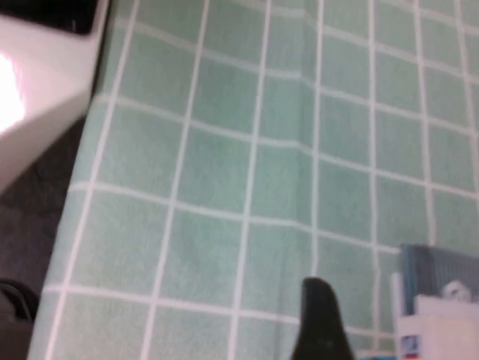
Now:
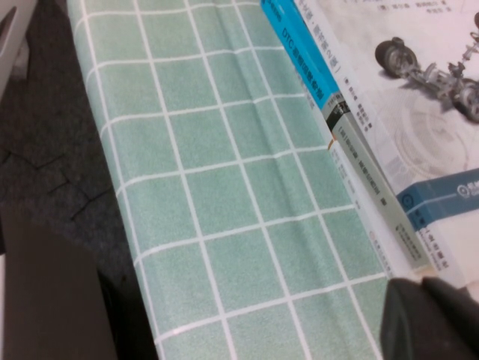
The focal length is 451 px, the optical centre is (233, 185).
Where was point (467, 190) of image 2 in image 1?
out of view
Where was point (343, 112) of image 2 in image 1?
out of view
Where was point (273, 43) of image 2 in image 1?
out of view
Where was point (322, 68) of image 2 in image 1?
out of view
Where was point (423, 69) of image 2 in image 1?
out of view
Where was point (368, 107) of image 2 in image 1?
out of view
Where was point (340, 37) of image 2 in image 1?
out of view
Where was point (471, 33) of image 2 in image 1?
out of view
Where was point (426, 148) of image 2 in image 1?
out of view
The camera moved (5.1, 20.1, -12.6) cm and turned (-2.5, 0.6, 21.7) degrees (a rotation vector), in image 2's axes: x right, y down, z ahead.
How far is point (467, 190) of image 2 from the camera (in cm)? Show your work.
Match in image 1: out of view, so can't triangulate
Depth by eye ~ 20.5 cm
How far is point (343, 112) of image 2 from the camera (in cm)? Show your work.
Match in image 1: out of view, so can't triangulate
Depth by eye ~ 24.6 cm
